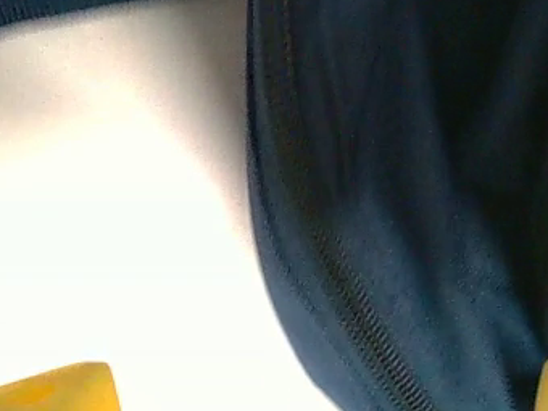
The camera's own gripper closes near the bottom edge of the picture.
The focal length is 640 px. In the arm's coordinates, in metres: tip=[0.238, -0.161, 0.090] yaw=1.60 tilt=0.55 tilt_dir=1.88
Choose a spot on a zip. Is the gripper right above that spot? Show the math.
Zip: pixel (357, 316)
Where the gripper would land: (177, 227)
Error right in the picture ≈ 0.017 m
Error up in the picture ≈ -0.001 m
Picture right, in the arm's axes = (cos(yaw), sin(yaw)) = (cos(1.60), sin(1.60)) = (-0.029, 1.000)
Picture up, in the arm's axes = (-sin(yaw), cos(yaw)) = (-1.000, -0.029)
Move = error right × picture right + error up × picture up = 0.017 × (-0.029, 1.000) + (-0.001) × (-1.000, -0.029) = (0.001, 0.017) m
Target = tip + move = (0.238, -0.161) + (0.001, 0.017) = (0.239, -0.144) m
Length of the move = √(0.001² + 0.017²) = 0.017 m
Lined up (within 0.02 m)? 0.017 < 0.02, so yes
